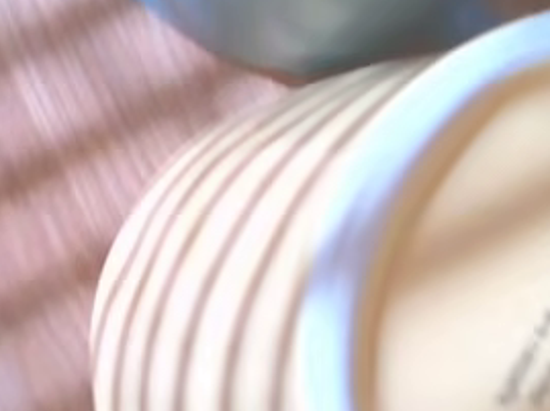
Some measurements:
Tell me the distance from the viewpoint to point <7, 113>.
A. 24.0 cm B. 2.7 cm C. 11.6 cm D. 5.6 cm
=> A
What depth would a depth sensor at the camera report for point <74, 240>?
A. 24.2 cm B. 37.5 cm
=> A
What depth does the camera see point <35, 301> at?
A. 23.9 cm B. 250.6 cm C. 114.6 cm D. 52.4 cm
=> A
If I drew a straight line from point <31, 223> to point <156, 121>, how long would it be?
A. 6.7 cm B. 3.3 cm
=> B
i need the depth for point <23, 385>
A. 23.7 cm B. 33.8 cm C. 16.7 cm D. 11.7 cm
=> A
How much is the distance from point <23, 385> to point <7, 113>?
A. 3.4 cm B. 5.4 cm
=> B
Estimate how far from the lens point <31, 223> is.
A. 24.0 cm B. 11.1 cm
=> A
